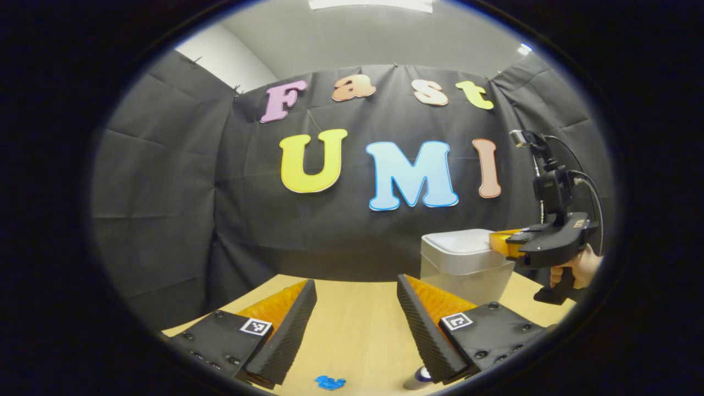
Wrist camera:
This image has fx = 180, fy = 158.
depth from camera for the spot at (456,302)
=> In this image, the depth of the spot at (456,302) is roughly 8.3 cm.
Does the camera see the bin seen at (467,264) at a greater distance than the desktop seen at (352,330)? Write 1 for yes and 0 for no.
=> 0
Tell me the distance from the viewpoint to the spot at (346,106).
=> The spot at (346,106) lies at roughly 80.4 cm from the camera.
Depth estimate for the spot at (281,192), please.
=> The z-distance from the camera to the spot at (281,192) is 81.7 cm.
i need the depth for the spot at (432,101)
=> Measured from the camera, the spot at (432,101) is 75.3 cm away.
